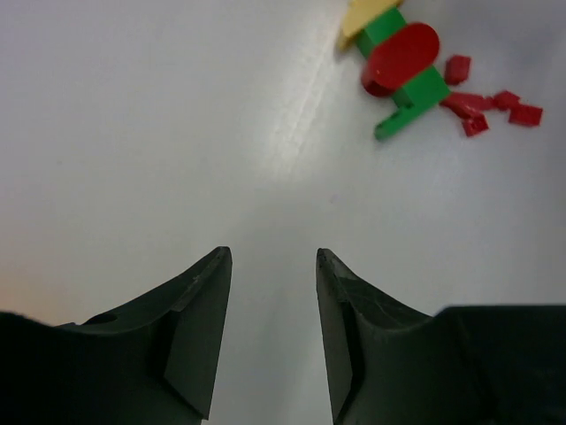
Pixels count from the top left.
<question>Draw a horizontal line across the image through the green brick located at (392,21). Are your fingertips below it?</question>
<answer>Yes.</answer>
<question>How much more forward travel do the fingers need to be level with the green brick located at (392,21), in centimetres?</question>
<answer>21.5 centimetres.</answer>
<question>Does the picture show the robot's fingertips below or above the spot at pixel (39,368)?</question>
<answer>Above.</answer>
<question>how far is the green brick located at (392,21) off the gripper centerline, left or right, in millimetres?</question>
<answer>92 millimetres right.</answer>
